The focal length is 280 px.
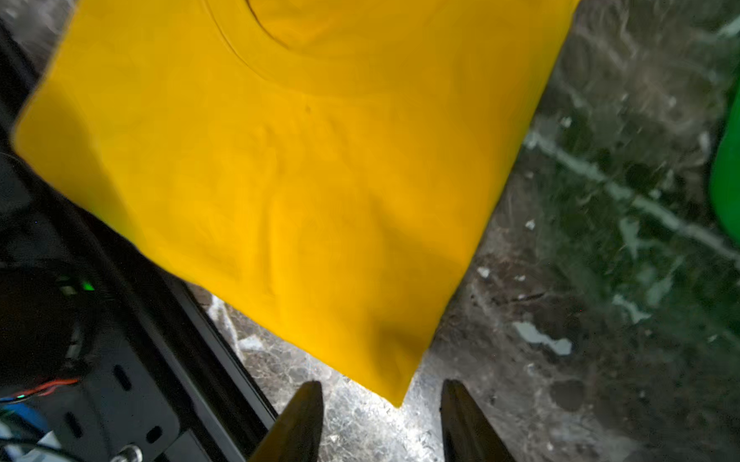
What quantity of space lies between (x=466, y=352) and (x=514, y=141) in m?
0.105

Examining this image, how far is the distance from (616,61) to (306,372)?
22.8cm

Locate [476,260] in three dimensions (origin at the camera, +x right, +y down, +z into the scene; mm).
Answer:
(57, 15, 148)

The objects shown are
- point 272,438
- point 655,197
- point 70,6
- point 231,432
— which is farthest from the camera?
point 70,6

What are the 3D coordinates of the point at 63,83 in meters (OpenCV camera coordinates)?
(-0.183, -0.082, 0.173)

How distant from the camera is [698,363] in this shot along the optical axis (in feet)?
0.428

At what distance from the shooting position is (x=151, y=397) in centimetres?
15.8

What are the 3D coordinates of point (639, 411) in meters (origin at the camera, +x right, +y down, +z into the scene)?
(0.132, 0.083, 0.134)

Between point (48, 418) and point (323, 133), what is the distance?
0.222 meters

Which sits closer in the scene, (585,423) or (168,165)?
(585,423)

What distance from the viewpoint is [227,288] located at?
0.154 metres

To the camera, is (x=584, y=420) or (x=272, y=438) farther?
(x=584, y=420)

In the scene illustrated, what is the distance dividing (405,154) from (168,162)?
0.434 ft

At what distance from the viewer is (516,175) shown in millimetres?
147

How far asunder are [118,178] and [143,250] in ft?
0.139

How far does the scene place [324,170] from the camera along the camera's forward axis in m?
0.148

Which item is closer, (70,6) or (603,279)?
(603,279)

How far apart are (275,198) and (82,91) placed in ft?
0.449

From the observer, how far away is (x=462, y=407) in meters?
0.077

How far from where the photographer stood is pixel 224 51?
0.160 meters

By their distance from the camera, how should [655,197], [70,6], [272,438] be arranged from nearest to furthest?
1. [272,438]
2. [655,197]
3. [70,6]

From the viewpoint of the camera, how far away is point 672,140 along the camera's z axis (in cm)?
13.6

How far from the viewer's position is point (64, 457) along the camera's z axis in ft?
0.538
